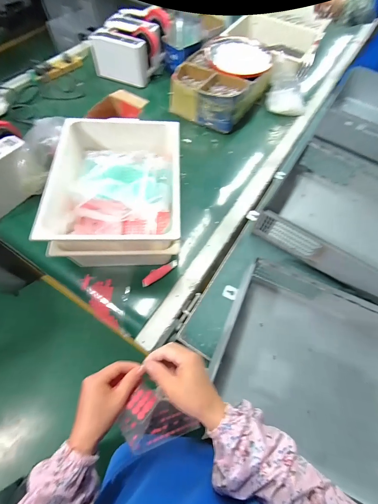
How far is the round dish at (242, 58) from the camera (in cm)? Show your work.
Edges: (203, 48), (272, 65)
Real size parallel to the image plane ≈ 26.4 cm
Apparent size = √((272 - 203)² + (65 - 48)²) = 71 px
Focal length ≈ 240 px
Depth = focal length × real size / apparent size = 240 × 26.4 / 71 = 89.2 cm
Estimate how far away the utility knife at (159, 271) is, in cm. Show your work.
Edges: (141, 283), (177, 261)
Real size parallel to the image plane ≈ 11.1 cm
Apparent size = √((177 - 141)² + (283 - 261)²) = 42 px
Depth = focal length × real size / apparent size = 240 × 11.1 / 42 = 63.4 cm
